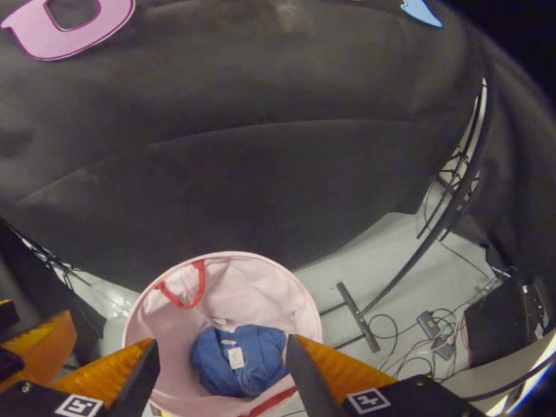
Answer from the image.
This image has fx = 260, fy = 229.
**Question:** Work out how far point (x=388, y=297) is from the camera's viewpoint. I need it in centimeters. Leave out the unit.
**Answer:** 87.6

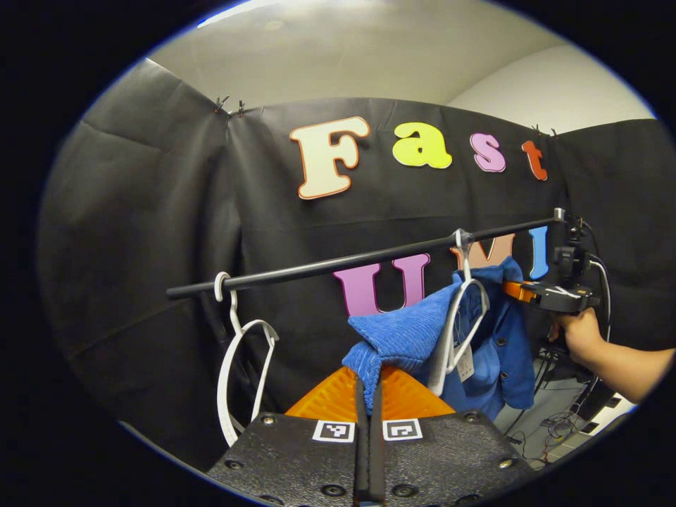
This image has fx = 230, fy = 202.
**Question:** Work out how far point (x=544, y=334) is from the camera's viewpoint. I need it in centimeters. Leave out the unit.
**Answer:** 63.2

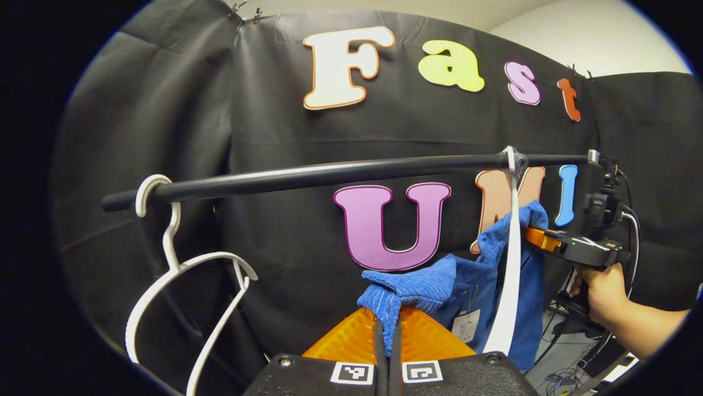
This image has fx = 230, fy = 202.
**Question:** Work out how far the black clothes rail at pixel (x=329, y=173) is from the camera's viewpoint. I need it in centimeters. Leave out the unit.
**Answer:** 16.2

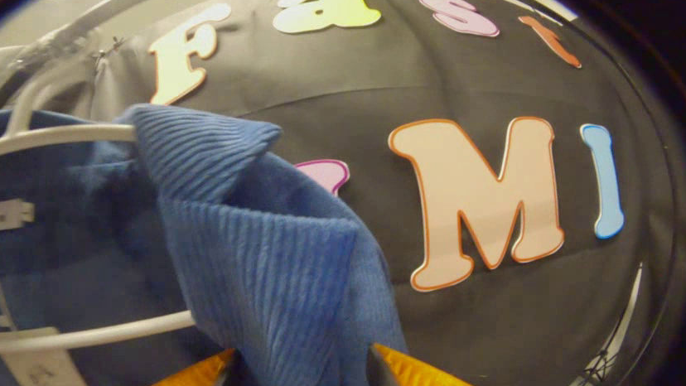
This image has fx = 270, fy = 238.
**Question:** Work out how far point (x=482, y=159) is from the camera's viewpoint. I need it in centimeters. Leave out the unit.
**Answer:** 39.7

